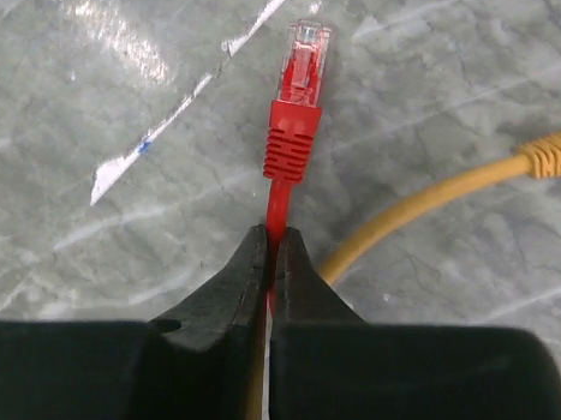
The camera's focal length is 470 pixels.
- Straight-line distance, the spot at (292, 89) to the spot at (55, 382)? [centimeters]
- roughly 10.3 centimeters
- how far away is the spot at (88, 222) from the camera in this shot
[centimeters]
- roughly 15.3 centimeters
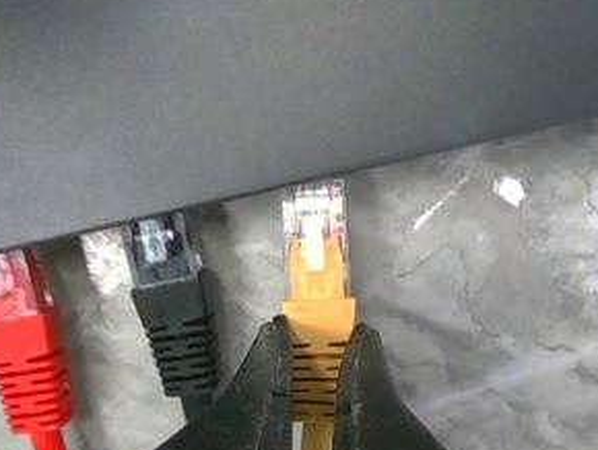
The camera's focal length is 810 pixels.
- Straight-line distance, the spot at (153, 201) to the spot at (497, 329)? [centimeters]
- roughly 7.3 centimeters
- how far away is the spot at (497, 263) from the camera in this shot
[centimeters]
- roughly 16.0 centimeters
